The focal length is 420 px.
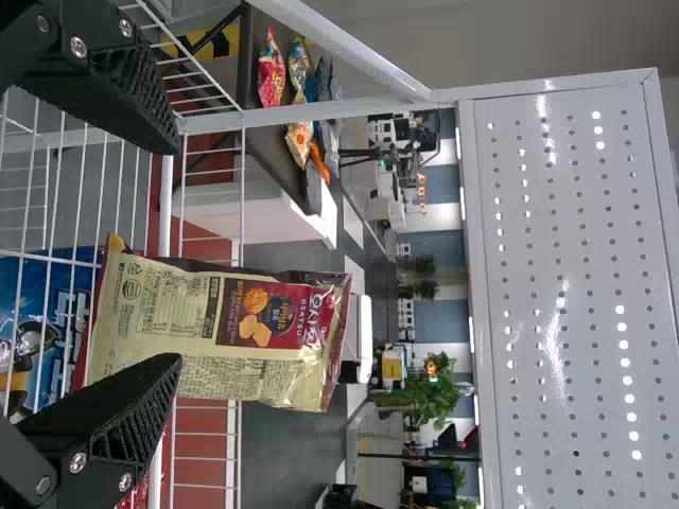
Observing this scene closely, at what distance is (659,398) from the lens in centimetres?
36.7

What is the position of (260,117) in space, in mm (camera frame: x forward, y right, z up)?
(483, -97, 157)

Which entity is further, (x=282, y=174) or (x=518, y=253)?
(x=282, y=174)

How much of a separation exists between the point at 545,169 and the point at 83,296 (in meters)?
0.486

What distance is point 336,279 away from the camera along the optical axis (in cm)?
44.0

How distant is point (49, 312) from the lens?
16.36 inches

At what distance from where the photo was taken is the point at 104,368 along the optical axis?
1.181 feet

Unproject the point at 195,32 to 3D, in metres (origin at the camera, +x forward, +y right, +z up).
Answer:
(2.053, -0.735, 1.092)

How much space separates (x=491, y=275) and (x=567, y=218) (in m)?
0.090

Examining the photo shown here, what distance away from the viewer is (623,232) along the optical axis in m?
0.391

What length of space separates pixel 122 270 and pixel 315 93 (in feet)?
4.899

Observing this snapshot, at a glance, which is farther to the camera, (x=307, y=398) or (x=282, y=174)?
(x=282, y=174)

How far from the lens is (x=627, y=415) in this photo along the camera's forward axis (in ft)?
1.211

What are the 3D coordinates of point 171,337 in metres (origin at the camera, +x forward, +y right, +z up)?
(0.364, -0.151, -0.075)

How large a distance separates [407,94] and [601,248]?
242 mm

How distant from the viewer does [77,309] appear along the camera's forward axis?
1.393ft

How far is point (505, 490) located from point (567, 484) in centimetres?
5.4

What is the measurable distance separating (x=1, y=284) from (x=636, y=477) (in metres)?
0.615

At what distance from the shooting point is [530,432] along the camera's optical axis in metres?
0.383

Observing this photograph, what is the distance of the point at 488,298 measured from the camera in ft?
1.329
